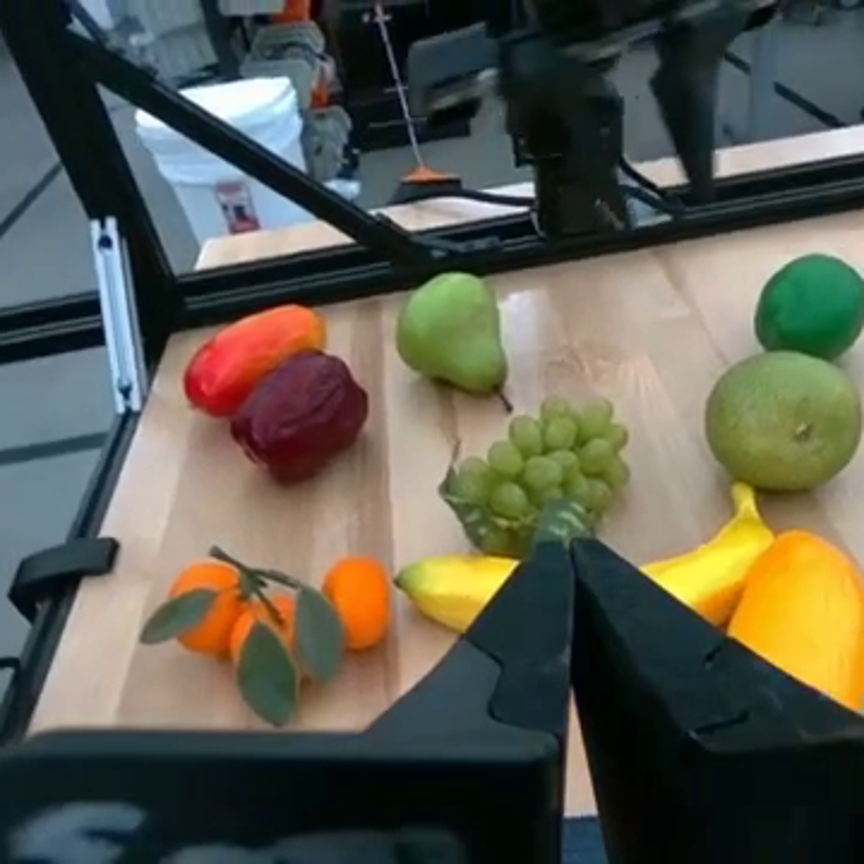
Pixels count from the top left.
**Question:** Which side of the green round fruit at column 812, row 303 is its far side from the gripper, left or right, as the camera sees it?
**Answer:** right

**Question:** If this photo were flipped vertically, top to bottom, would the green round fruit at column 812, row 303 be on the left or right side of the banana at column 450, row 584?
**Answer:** right

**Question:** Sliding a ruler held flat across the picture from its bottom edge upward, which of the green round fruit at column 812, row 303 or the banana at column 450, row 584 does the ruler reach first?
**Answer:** the banana

